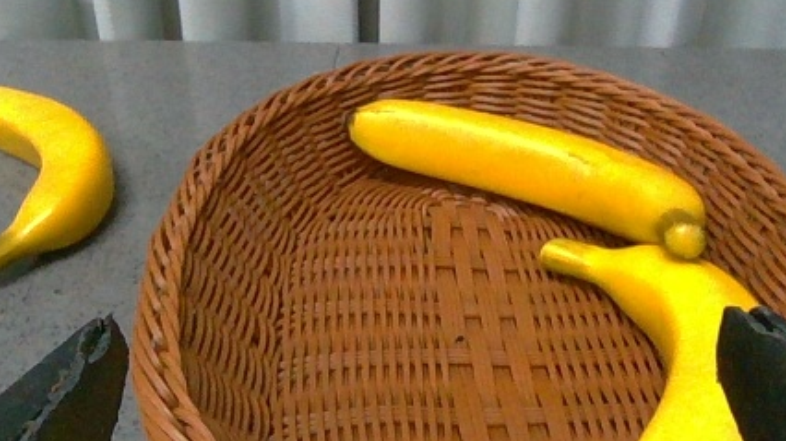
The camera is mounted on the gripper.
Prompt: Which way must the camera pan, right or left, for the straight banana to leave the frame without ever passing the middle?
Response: Left

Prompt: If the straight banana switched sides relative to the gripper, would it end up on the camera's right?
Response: No

